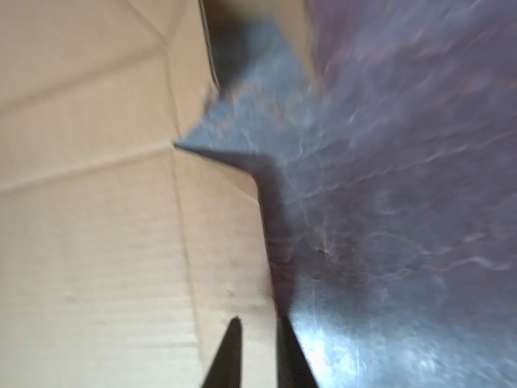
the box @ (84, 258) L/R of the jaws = left
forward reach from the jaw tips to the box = 6 centimeters
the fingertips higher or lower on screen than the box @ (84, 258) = lower
